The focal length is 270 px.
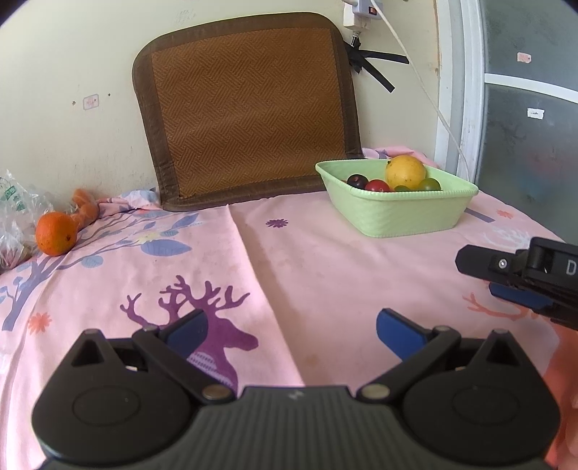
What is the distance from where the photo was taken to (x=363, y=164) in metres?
0.38

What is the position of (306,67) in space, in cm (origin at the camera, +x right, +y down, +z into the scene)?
(1.9, -32.5, 40.6)

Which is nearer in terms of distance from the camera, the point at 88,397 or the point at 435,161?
the point at 88,397

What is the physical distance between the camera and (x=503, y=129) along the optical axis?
1.308 feet

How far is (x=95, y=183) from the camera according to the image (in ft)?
1.31

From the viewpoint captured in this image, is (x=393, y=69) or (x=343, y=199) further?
(x=393, y=69)

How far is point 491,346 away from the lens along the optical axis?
2.72 inches

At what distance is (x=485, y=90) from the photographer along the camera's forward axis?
1.328 ft

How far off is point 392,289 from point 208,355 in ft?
0.47

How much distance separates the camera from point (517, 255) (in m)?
0.11

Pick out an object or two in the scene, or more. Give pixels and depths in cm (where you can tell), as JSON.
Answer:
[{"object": "brown woven mat", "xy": [245, 111], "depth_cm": 41.8}, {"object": "crumpled clear plastic bag", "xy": [18, 213]}, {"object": "red fruit", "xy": [378, 186]}, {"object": "dark plum", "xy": [357, 180], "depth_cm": 30.9}, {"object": "yellow-orange fruit", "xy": [405, 171], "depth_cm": 33.7}, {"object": "light green basket", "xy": [397, 213], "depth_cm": 25.0}]

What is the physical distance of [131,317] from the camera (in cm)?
17.9

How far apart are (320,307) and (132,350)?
0.440 ft

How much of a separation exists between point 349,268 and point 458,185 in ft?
0.67

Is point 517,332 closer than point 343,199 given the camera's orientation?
Yes

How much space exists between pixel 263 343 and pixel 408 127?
1.938ft

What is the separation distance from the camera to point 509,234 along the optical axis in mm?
273

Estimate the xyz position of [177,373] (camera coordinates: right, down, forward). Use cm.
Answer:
(-3.3, 3.5, 6.5)
